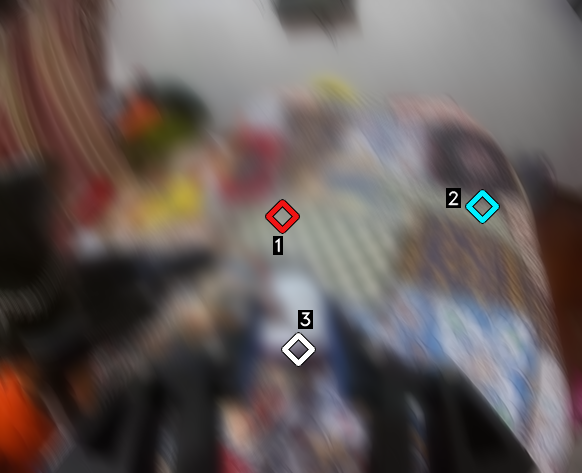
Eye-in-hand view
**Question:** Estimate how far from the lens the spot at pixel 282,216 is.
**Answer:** 30.2 cm

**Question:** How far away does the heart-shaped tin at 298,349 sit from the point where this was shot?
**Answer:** 16.5 cm

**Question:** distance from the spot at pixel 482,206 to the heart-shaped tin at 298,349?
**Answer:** 45.1 cm

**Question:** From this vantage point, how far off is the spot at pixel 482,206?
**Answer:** 37.2 cm

